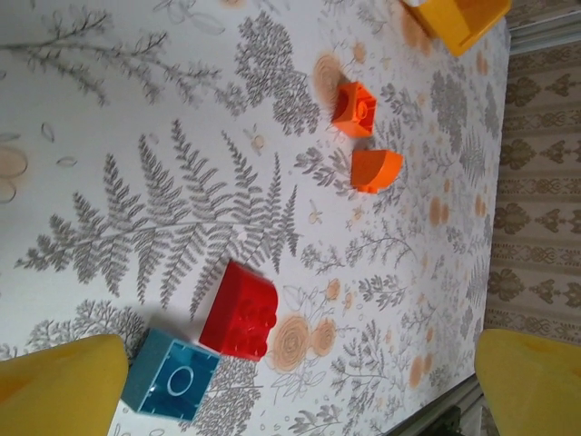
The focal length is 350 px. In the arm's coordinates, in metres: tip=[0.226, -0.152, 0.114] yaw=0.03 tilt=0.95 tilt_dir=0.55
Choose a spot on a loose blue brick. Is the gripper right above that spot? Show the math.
Loose blue brick: at (173, 374)
Spot straight below the gripper: (125, 291)
Error right in the image ≈ 0.012 m
Error up in the image ≈ -0.037 m
Image right, in the arm's axes = (cos(yaw), sin(yaw)) = (cos(0.03), sin(0.03)) = (1.000, 0.030)
Image up, in the arm's axes = (-sin(yaw), cos(yaw)) = (-0.030, 1.000)
Move = error right × image right + error up × image up = 0.012 × (1.000, 0.030) + (-0.037) × (-0.030, 1.000) = (0.013, -0.037) m
Goal = tip + move = (0.226, -0.152) + (0.013, -0.037) = (0.239, -0.189) m
Distance to move = √(0.013² + (-0.037)²) = 0.039 m
Lined up (within 0.02 m)? 0.039 ≥ 0.02, so no
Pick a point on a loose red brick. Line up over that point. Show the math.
Loose red brick: at (241, 312)
Spot straight below the gripper: (125, 291)
Error right in the image ≈ 0.051 m
Error up in the image ≈ -0.019 m
Image right, in the arm's axes = (cos(yaw), sin(yaw)) = (cos(0.03), sin(0.03)) = (1.000, 0.030)
Image up, in the arm's axes = (-sin(yaw), cos(yaw)) = (-0.030, 1.000)
Move = error right × image right + error up × image up = 0.051 × (1.000, 0.030) + (-0.019) × (-0.030, 1.000) = (0.052, -0.017) m
Goal = tip + move = (0.226, -0.152) + (0.052, -0.017) = (0.278, -0.169) m
Distance to move = √(0.052² + (-0.017)²) = 0.055 m
Lined up to begin with (within 0.02 m)? 0.055 ≥ 0.02, so no
